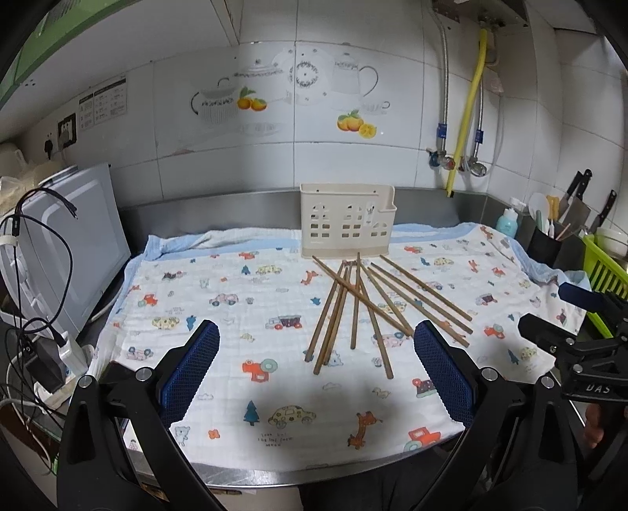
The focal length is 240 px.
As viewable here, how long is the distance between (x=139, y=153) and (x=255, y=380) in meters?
0.553

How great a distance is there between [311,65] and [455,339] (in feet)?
1.979

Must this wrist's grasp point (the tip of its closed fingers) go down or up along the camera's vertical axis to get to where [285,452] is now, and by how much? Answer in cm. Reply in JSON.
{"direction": "down", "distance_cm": 16.7}

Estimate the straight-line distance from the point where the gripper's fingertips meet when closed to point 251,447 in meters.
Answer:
0.187

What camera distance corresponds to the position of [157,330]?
1.010ft

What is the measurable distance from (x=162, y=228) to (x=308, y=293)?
0.404 m

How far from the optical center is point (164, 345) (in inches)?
11.26

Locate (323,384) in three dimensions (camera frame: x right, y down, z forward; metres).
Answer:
(0.009, 0.157, 0.262)

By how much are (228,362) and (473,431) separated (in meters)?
0.301

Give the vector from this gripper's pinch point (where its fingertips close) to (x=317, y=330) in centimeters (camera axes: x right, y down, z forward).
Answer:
(0.2, 7.5, 20.8)

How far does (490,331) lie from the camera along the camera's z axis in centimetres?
31.6

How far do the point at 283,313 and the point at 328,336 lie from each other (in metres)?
0.082

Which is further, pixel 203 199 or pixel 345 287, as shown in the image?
pixel 203 199

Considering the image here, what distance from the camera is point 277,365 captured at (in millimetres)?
284

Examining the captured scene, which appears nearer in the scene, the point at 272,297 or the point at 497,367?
the point at 497,367

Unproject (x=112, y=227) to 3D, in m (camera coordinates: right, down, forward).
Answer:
(-0.448, -0.059, 0.389)

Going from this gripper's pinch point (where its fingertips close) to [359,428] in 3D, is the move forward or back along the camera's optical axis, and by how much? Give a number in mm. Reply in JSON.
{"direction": "forward", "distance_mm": 80}

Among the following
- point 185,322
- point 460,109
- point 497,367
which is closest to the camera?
point 497,367

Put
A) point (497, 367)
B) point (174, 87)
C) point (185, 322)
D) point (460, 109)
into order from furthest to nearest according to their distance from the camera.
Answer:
point (460, 109)
point (174, 87)
point (185, 322)
point (497, 367)

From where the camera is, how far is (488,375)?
61 mm

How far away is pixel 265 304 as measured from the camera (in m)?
0.382

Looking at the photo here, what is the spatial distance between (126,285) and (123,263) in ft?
0.305

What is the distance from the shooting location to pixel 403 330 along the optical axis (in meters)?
0.331

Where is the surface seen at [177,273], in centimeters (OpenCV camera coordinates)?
(-28.5, 3.9, 43.7)

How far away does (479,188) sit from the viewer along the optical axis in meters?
0.661

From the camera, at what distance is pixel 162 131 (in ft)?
1.376

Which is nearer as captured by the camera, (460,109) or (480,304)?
(480,304)
